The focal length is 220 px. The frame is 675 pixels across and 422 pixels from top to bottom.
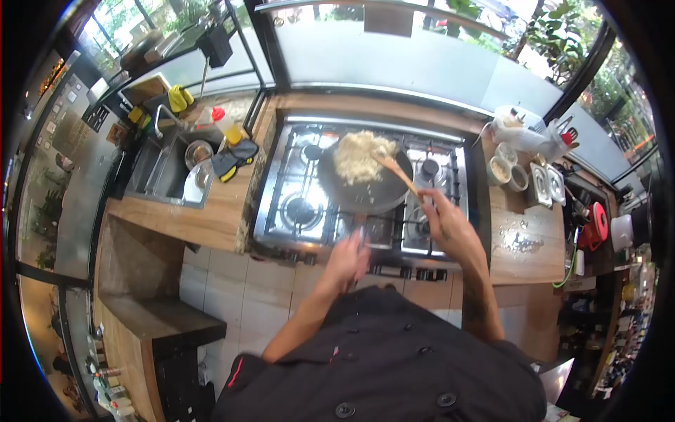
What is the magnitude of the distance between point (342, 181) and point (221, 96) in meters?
0.780

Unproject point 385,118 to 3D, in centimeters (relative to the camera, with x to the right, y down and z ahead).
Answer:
(21.1, -40.0, 83.0)

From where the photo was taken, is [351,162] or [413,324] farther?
[351,162]

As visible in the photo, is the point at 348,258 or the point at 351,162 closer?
the point at 348,258

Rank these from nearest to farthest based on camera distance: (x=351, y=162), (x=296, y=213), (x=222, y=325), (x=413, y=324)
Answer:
(x=413, y=324)
(x=351, y=162)
(x=296, y=213)
(x=222, y=325)

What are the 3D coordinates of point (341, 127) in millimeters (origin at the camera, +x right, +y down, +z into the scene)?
(26, -363, 857)

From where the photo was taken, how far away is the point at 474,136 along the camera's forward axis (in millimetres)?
762

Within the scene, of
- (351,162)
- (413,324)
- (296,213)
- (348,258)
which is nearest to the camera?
(413,324)

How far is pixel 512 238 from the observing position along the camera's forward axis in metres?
0.627

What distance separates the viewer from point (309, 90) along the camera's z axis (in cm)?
82.7

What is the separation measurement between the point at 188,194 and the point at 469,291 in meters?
1.179

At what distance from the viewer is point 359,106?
2.746ft

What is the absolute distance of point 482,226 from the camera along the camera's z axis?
0.692 metres

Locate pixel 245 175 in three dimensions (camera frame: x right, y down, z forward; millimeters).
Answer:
(-340, -143, 757)

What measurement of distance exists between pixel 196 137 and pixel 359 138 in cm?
86.6

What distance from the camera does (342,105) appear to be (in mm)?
844

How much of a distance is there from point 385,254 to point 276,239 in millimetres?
402

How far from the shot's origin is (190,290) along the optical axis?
154.9 cm

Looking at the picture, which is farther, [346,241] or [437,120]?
[437,120]

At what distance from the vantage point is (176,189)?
0.885 meters

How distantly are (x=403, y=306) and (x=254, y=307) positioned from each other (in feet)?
4.685

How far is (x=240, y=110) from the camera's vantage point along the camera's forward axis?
86.2 cm

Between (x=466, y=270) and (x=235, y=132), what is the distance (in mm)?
876
